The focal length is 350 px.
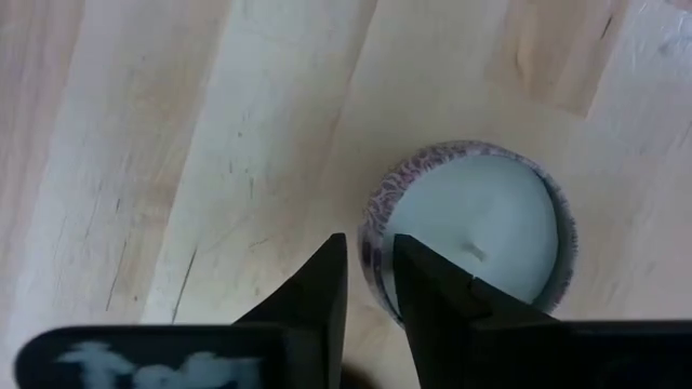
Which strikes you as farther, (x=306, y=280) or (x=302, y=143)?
(x=302, y=143)

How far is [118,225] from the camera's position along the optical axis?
123 millimetres

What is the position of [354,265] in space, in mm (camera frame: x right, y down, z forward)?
(4, 26, 131)

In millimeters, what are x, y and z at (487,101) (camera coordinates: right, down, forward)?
(51, -33, 127)

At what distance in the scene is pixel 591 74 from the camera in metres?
0.128

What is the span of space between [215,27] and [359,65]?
0.050 meters

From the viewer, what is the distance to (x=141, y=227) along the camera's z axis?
0.123 metres

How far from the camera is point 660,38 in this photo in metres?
0.128

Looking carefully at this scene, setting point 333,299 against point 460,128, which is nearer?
point 333,299

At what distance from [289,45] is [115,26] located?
5.7 cm

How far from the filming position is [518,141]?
5.08 inches

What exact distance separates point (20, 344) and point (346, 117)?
142 millimetres

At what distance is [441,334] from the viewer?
0.231 feet

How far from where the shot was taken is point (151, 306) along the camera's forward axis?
127mm

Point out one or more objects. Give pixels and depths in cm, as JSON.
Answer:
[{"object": "low whitish cup", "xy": [469, 233], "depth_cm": 11.4}]

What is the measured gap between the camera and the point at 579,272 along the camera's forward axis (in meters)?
0.137

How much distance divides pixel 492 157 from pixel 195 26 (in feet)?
0.347

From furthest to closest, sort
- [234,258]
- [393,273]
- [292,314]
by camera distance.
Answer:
[234,258] → [393,273] → [292,314]
